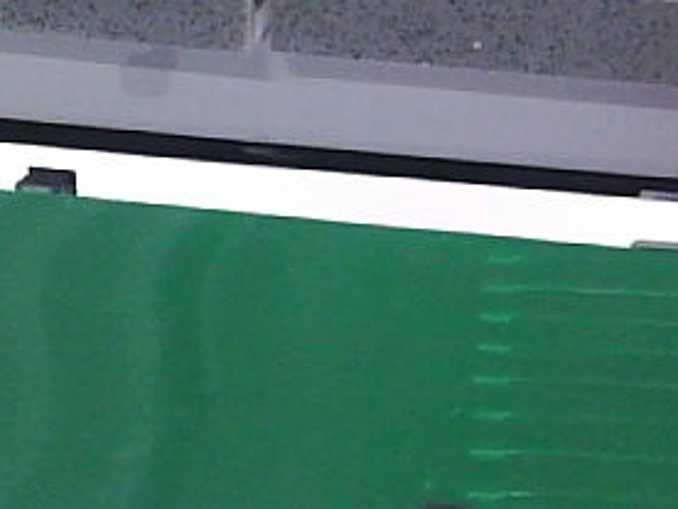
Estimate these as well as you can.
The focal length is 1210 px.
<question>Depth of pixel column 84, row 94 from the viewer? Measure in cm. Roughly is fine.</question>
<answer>57 cm.</answer>
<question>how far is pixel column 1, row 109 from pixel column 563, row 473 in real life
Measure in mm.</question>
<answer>391 mm.</answer>
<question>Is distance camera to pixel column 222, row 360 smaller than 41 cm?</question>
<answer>Yep.</answer>
